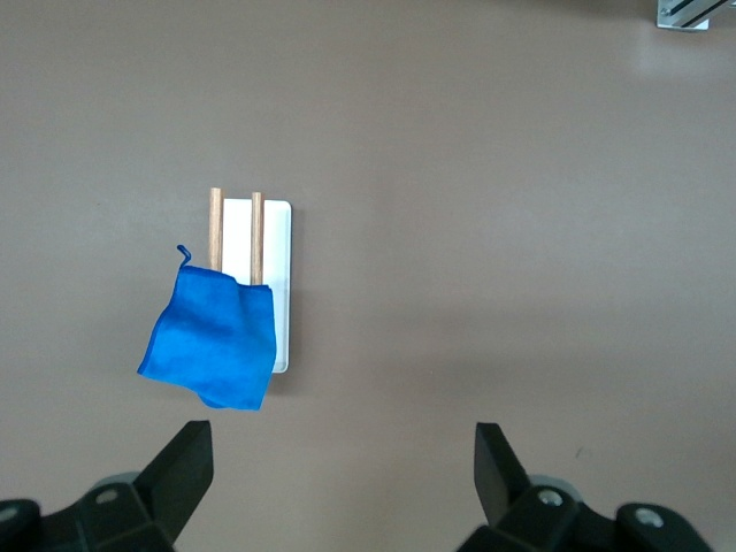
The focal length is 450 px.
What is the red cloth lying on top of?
The cloth is blue, not red, and it lies over two wooden sticks and a white rectangular object.
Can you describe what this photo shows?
A blue cloth is draped over two wooden sticks and a white, flat rectangular object on a plain greyish surface, with black gripper parts at the bottom and a bit of metal at the top right.
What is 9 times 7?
It's 63.
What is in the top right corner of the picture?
It's part of a silver metal object with dark slots, cut off by the edge of the picture.
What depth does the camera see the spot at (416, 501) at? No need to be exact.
Roughly 668 mm.
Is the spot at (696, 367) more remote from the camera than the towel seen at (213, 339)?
yep
